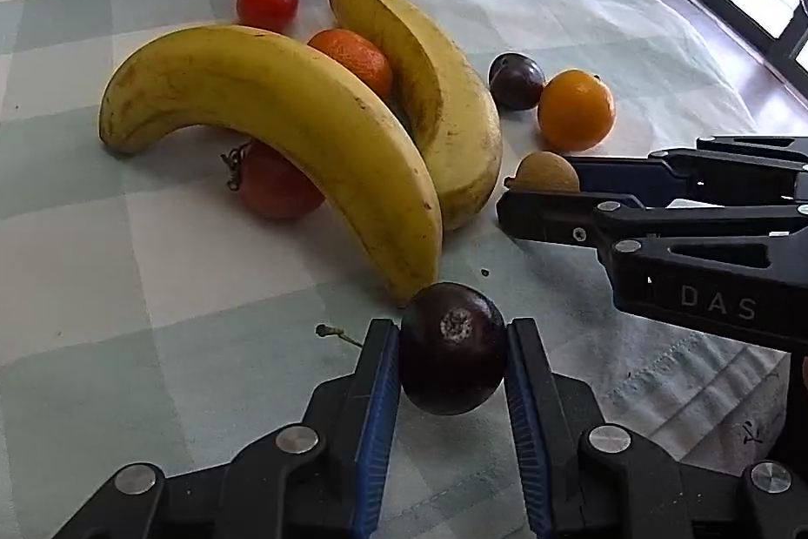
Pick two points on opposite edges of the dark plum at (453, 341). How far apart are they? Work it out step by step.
Physical size: about 3.0 cm
Edge pixels: (453, 283), (453, 415)
Size in pixels = 415 - 283 = 132 px
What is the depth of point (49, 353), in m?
0.12
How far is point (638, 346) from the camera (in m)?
0.18
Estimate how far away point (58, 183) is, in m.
0.16
